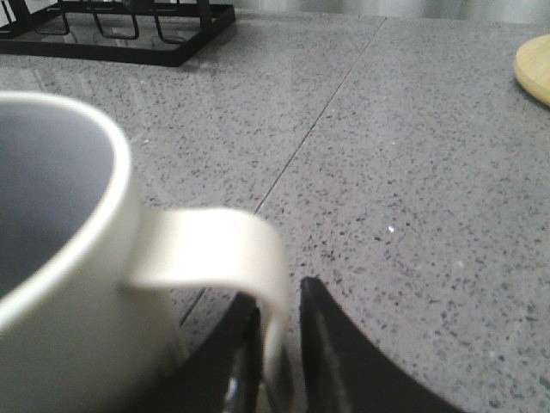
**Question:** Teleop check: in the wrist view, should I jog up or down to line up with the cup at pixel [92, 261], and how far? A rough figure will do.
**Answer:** 4 cm up.

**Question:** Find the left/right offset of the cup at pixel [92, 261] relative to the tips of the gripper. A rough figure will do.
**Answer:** 3 cm to the left.

